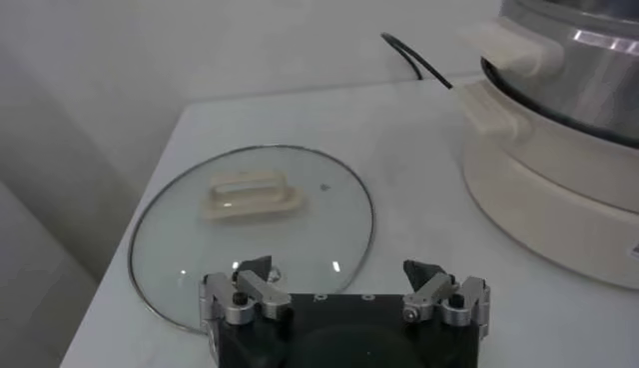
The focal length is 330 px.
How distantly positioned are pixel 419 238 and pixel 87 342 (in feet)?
1.134

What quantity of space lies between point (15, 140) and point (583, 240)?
0.905m

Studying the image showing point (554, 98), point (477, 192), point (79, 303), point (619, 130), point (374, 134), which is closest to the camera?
point (619, 130)

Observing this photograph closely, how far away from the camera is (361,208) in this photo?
1.314 ft

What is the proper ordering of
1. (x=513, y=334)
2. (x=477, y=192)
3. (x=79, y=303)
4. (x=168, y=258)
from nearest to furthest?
1. (x=513, y=334)
2. (x=168, y=258)
3. (x=477, y=192)
4. (x=79, y=303)

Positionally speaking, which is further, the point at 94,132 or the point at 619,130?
the point at 94,132

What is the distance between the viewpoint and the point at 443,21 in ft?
1.910

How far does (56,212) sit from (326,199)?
2.340 feet

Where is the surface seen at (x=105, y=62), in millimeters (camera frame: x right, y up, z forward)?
(-374, 212, 563)

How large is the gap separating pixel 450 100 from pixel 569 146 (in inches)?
13.68

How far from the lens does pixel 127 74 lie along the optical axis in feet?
1.905

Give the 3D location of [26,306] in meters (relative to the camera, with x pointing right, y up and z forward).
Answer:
(-0.547, -0.224, 0.604)

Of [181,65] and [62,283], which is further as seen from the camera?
[62,283]

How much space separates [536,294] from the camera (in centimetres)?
31.2

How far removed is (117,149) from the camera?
26.41 inches

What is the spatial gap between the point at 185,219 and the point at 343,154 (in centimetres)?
23.5

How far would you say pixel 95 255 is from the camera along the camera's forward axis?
33.86 inches

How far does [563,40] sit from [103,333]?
1.505 ft

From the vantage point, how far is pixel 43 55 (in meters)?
0.544

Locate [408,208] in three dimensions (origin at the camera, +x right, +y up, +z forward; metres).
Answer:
(0.108, -0.028, 0.404)

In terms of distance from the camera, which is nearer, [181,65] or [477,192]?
[477,192]

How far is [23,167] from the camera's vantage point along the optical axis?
0.671 meters

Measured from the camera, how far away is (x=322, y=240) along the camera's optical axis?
36.6 cm
